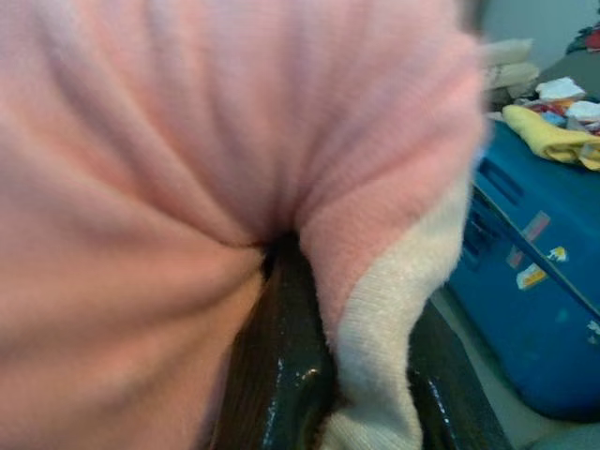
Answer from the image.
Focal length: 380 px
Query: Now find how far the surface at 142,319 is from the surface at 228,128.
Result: I get 1.5 in.
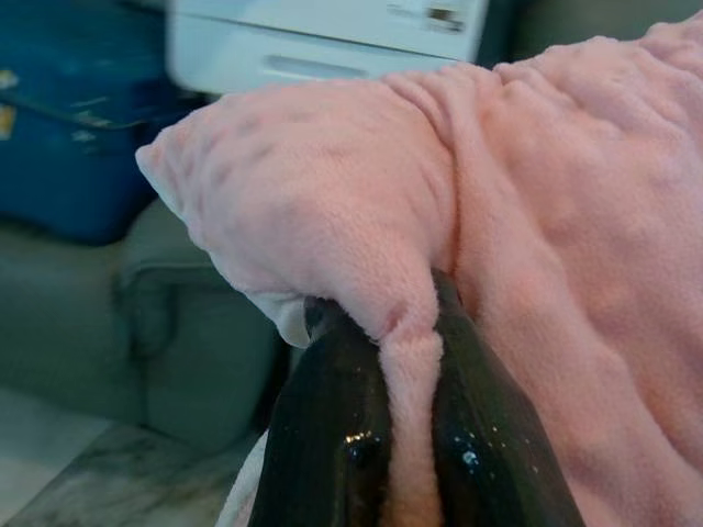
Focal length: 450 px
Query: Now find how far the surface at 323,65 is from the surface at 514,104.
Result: I get 18.9 in.
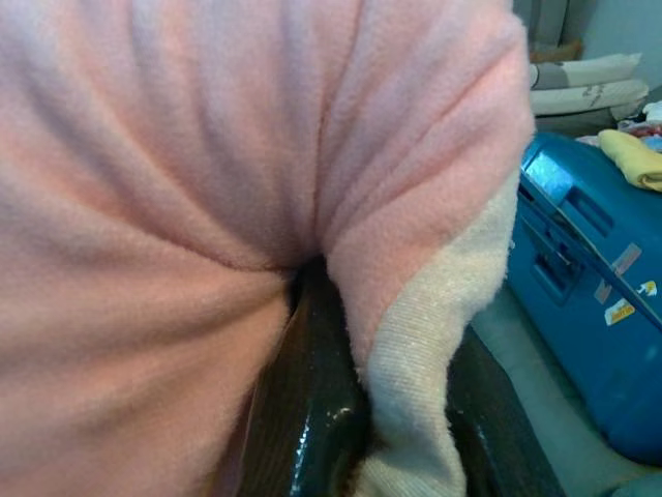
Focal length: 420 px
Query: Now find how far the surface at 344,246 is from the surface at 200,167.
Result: I get 1.1 in.
